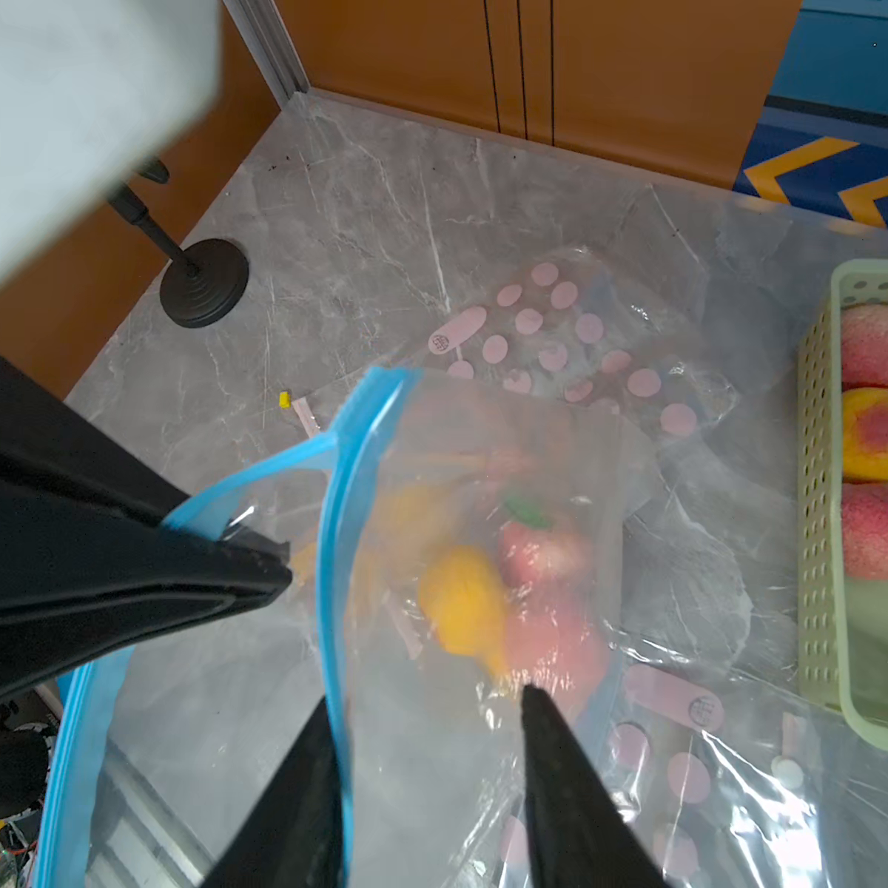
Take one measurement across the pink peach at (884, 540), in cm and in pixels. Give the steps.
Actual size: about 5.7 cm
Edges: (884, 485), (884, 579)
Size in pixels = 579 - 485 = 94 px
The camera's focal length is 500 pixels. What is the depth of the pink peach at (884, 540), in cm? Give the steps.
Distance from the camera = focal length * actual size / size in pixels = 500 * 5.7 / 94 = 30.3 cm
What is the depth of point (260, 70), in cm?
69.7
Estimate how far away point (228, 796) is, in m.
0.411
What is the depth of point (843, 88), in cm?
39.8
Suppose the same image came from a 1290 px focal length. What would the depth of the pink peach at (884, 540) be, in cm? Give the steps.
Distance from the camera = focal length * actual size / size in pixels = 1290 * 5.7 / 94 = 78.2 cm
